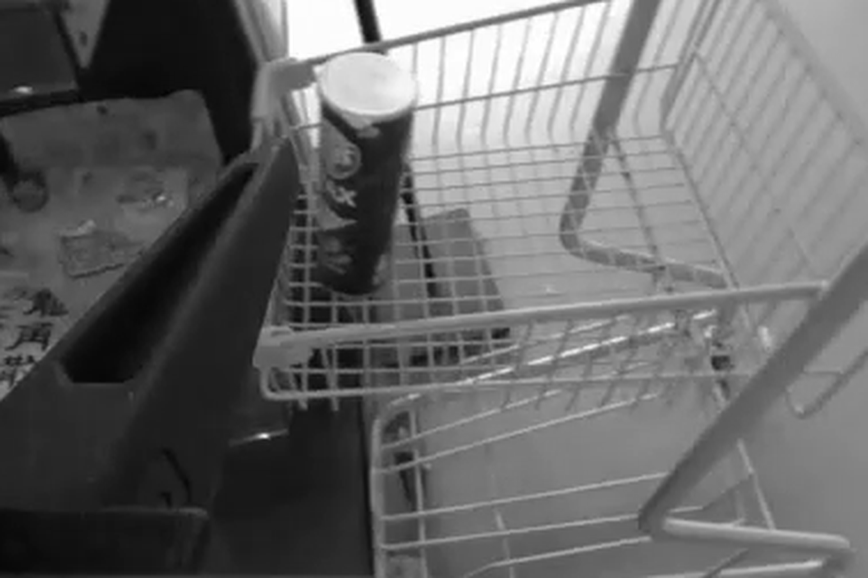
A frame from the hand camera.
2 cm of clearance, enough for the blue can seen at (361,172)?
no
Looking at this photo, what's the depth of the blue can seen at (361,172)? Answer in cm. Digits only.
53.2
